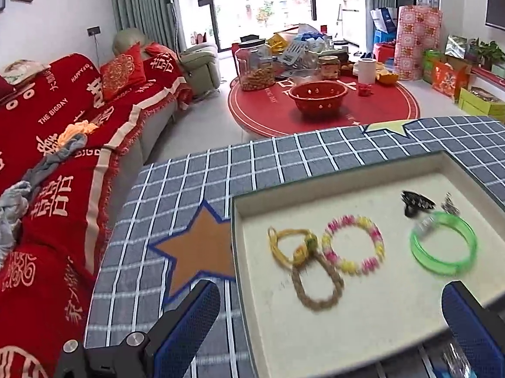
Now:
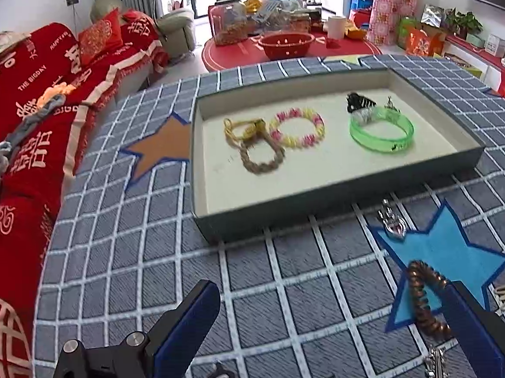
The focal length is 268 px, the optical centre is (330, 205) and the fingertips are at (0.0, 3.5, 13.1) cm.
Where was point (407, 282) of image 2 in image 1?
out of view
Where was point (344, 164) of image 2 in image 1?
[408, 297]
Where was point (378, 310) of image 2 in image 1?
out of view
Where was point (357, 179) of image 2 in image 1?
[429, 336]
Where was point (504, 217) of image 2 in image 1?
out of view
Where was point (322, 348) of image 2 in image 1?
out of view
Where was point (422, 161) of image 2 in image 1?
[493, 298]
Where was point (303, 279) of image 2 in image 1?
out of view
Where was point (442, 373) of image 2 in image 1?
out of view
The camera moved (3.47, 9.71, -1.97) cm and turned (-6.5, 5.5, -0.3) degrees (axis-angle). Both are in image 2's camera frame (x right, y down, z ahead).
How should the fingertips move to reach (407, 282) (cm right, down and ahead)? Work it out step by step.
Match in image 1: out of view, so can't triangulate
Estimated depth: about 18.8 cm
Right of the camera: about 5.7 cm
Down from the camera: about 5.7 cm
From the fingertips = (right, down, depth) - fingertips = (5.7, 5.7, 18.8) - (0.0, 3.5, 13.1) = (5.7, 2.2, 5.7) cm
Would the fingertips close on that exact spot? no
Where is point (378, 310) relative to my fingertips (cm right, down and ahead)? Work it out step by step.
Match in image 1: out of view, so can't triangulate
Estimated depth: about 17.4 cm
Right of the camera: about 3.3 cm
Down from the camera: about 7.2 cm
From the fingertips = (right, down, depth) - fingertips = (3.3, 7.2, 17.4) - (0.0, 3.5, 13.1) = (3.3, 3.7, 4.3) cm
Would the fingertips close on that exact spot? no
